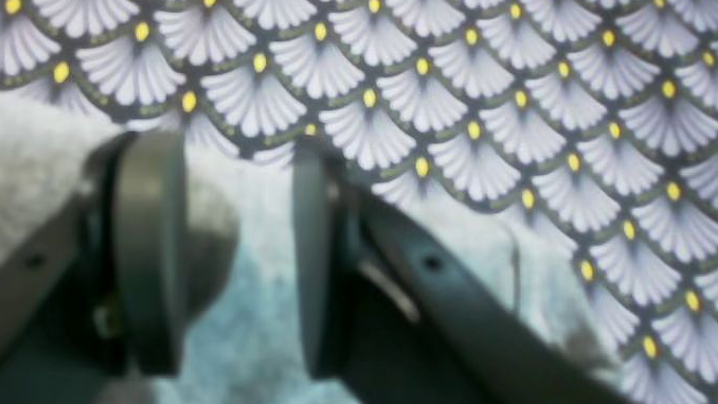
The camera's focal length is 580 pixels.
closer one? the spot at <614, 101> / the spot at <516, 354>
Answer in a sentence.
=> The spot at <516, 354> is closer.
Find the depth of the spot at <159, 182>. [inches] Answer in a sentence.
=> Its depth is about 3.3 inches.
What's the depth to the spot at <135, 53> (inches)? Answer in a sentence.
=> Its depth is about 6.5 inches.
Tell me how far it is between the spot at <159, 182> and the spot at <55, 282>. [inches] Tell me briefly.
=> ~0.8 inches
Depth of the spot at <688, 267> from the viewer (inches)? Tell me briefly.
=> 8.7 inches from the camera.
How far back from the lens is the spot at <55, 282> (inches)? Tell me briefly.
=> Depth: 2.9 inches.
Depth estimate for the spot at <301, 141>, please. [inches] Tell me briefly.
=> Roughly 7.1 inches.
